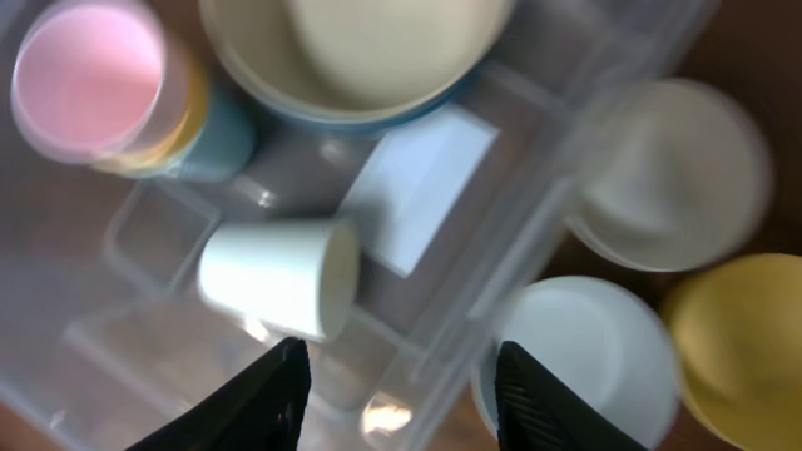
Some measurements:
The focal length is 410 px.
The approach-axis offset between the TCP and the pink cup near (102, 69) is 13.4 centimeters.
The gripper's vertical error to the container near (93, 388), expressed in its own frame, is 17.8 centimeters down.
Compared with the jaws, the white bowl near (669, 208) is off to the right.
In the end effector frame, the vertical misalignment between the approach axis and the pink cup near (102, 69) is 5.8 centimeters up.
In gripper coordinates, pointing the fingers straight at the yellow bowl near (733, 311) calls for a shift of 23.6 centimeters right and 10.2 centimeters down.
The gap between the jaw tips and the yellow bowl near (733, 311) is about 30.4 centimeters.
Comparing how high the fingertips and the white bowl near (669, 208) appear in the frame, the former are lower.
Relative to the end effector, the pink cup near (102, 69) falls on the left.
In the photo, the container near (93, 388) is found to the left of the gripper.
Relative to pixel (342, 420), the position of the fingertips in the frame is higher.
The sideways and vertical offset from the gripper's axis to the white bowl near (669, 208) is 19.5 centimeters right and 4.0 centimeters down.
